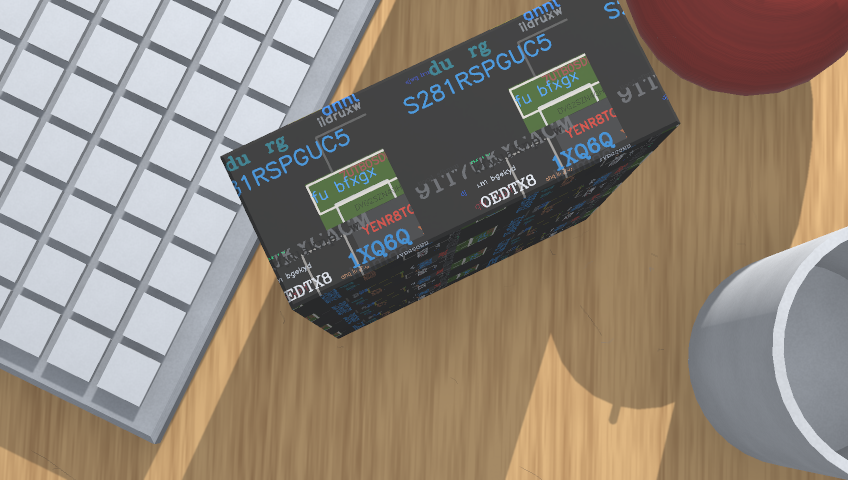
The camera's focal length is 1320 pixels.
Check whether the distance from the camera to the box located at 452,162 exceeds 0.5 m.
No

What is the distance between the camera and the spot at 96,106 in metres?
Approximately 0.456 m

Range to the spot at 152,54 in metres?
Approximately 0.458 m

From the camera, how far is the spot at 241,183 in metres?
Approximately 0.296 m

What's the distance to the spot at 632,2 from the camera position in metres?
Approximately 0.437 m

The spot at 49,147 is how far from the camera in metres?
Approximately 0.455 m

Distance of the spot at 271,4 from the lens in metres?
Approximately 0.461 m

